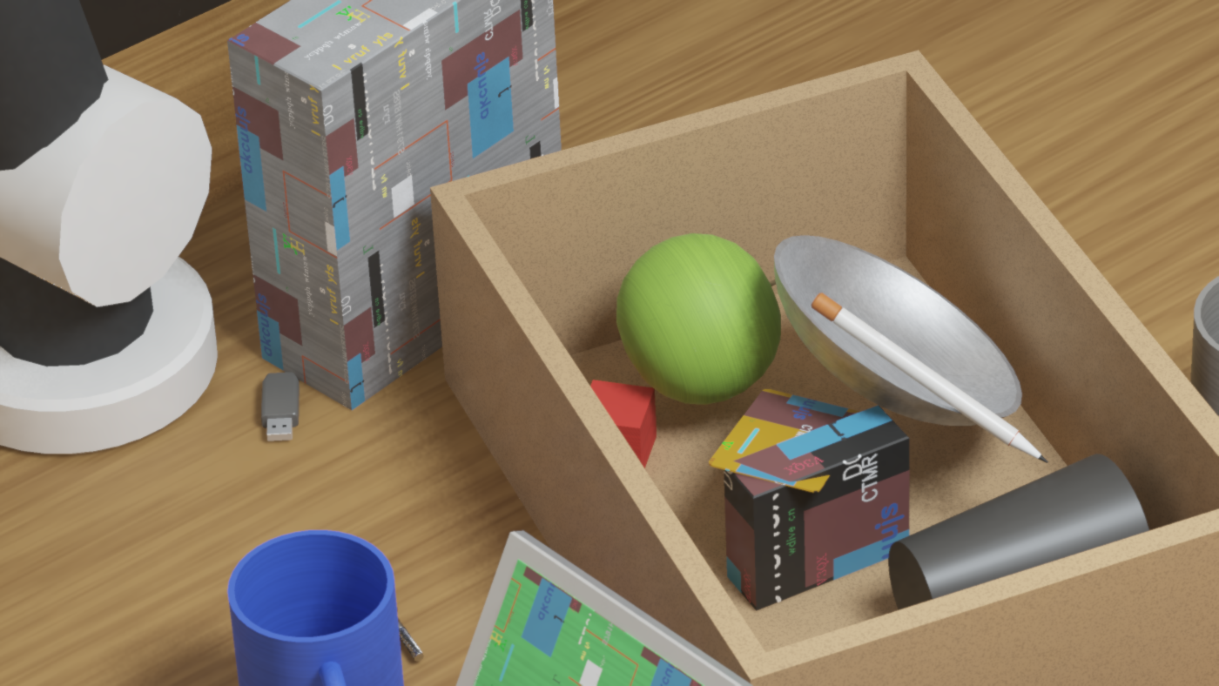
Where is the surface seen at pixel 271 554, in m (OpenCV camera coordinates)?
(-0.152, 0.095, 2.139)

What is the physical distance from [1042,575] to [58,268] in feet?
1.656

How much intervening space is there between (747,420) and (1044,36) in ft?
1.407

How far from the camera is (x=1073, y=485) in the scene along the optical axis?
2176 mm

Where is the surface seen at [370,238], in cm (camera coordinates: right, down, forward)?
(-11.6, -5.1, 230.5)

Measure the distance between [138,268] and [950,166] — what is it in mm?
398

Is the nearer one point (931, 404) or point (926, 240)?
point (931, 404)

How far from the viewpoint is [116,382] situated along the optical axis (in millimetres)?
2323

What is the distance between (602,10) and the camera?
2.610 metres

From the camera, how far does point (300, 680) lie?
2.099 m

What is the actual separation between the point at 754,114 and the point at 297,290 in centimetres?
24.0

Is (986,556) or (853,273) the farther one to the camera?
(853,273)

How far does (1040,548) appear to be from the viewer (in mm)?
2158

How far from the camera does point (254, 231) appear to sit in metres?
2.331

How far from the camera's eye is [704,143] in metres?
2.329

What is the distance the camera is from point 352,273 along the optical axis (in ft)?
7.566

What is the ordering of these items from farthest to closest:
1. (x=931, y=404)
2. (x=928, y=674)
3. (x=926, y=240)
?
(x=926, y=240) > (x=931, y=404) > (x=928, y=674)
